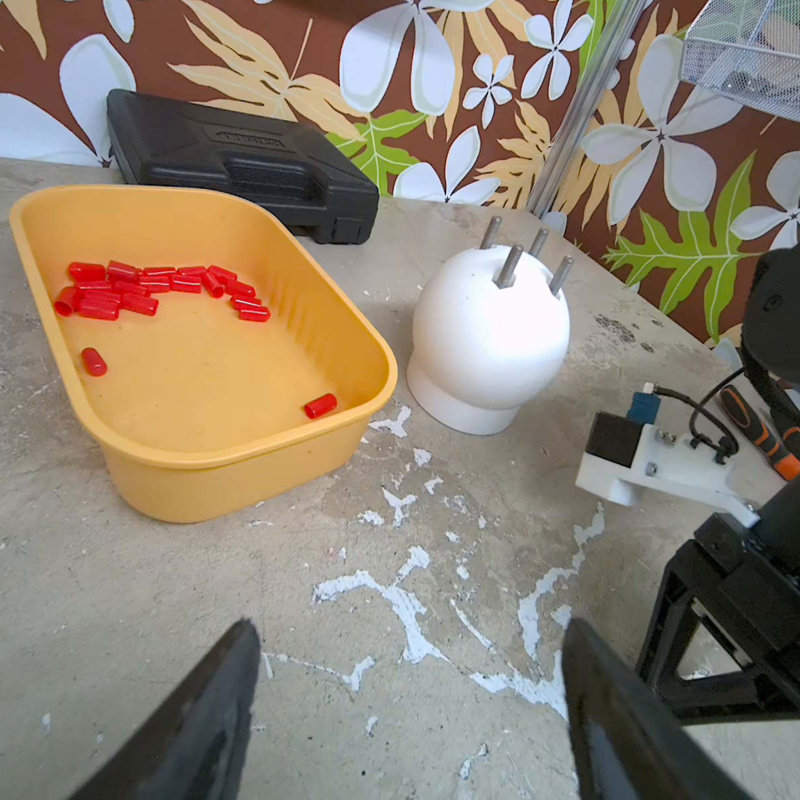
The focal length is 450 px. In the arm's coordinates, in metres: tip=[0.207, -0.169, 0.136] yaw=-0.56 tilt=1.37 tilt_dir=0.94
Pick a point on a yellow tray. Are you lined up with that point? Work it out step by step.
Yellow tray: pixel (199, 426)
Where the gripper would land if it went straight down: (310, 798)
Error right in the image ~ -0.097 m
Error up in the image ~ 0.159 m
Image right, in the arm's axes = (cos(yaw), sin(yaw)) = (cos(-0.56), sin(-0.56)) = (0.847, -0.531)
Image up, in the arm's axes = (-sin(yaw), cos(yaw)) = (0.531, 0.847)
Move = error right * image right + error up * image up = -0.097 * (0.847, -0.531) + 0.159 * (0.531, 0.847) = (0.002, 0.186) m
Goal = tip + move = (0.207, -0.169) + (0.002, 0.186) = (0.209, 0.017) m
Distance to move = sqrt(0.002**2 + 0.186**2) = 0.186 m
Lined up (within 0.02 m)? 0.186 >= 0.02, so no
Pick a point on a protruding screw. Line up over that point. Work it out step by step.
Protruding screw: pixel (515, 254)
Where the gripper would land if it went straight down: (310, 798)
Error right in the image ~ 0.067 m
Error up in the image ~ 0.231 m
Image right, in the arm's axes = (cos(yaw), sin(yaw)) = (cos(-0.56), sin(-0.56)) = (0.847, -0.531)
Image up, in the arm's axes = (-sin(yaw), cos(yaw)) = (0.531, 0.847)
Move = error right * image right + error up * image up = 0.067 * (0.847, -0.531) + 0.231 * (0.531, 0.847) = (0.179, 0.160) m
Goal = tip + move = (0.207, -0.169) + (0.179, 0.160) = (0.386, -0.009) m
Distance to move = sqrt(0.179**2 + 0.160**2) = 0.240 m
Lined up already (within 0.02 m)? 0.240 >= 0.02, so no
